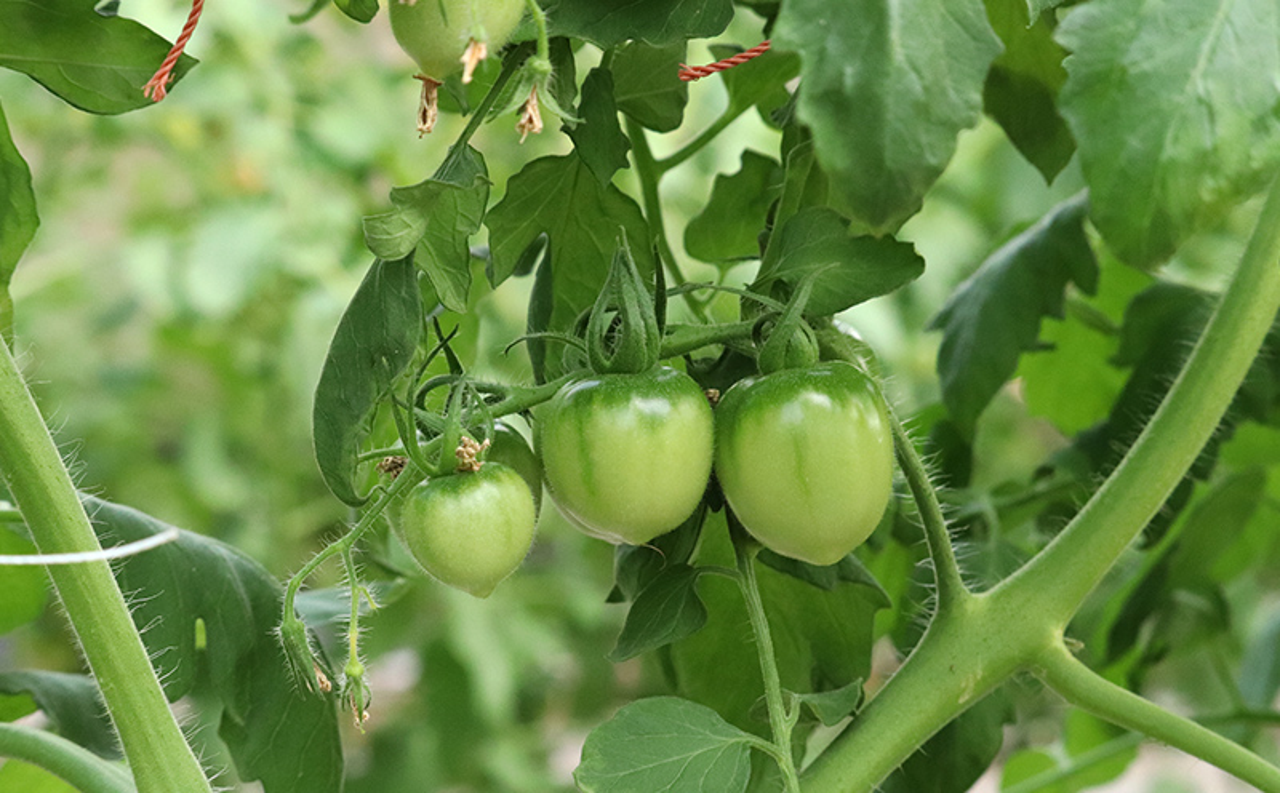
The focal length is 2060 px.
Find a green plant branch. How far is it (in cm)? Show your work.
Pixel: (656, 210)
Edges: (628, 117), (698, 318)
Size in pixels = √((698 − 628)² + (318 − 117)²) = 213 px
Real size ≈ 6.9 cm
Depth = focal length × real size / size in pixels = 2060 × 6.9 / 213 = 66.7 cm
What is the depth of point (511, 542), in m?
0.513
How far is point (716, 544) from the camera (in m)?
0.629
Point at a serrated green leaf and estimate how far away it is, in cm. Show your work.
Pixel: (1010, 307)
Edges: (943, 400), (1084, 199)
Size in pixels = √((1084 − 943)² + (400 − 199)²) = 246 px
Real size ≈ 9.0 cm
Depth = focal length × real size / size in pixels = 2060 × 9.0 / 246 = 75.4 cm
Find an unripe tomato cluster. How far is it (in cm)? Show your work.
Pixel: (666, 467)
Edges: (402, 510), (892, 434)
Size in pixels = √((892 − 402)² + (510 − 434)²) = 496 px
Real size ≈ 12.3 cm
Depth = focal length × real size / size in pixels = 2060 × 12.3 / 496 = 51.1 cm
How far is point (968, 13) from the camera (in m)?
0.446
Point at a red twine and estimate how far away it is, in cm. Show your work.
Pixel: (722, 64)
Edges: (680, 77), (768, 47)
Size in pixels = √((768 − 680)² + (77 − 47)²) = 93 px
Real size ≈ 2.5 cm
Depth = focal length × real size / size in pixels = 2060 × 2.5 / 93 = 55.4 cm
